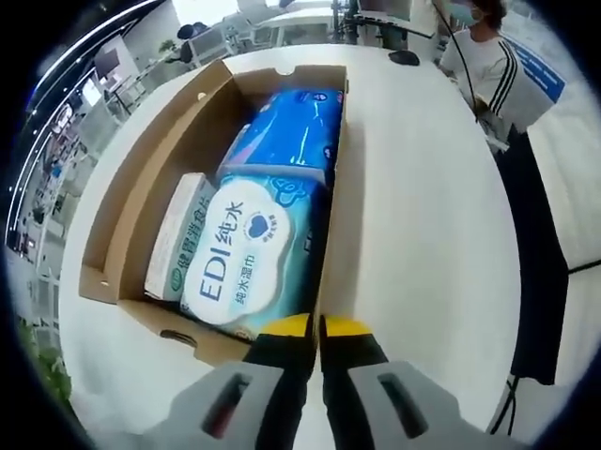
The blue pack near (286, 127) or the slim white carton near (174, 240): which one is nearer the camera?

The slim white carton

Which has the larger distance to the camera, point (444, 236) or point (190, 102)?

Point (190, 102)

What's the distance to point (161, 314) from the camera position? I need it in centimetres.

Approx. 10.5cm

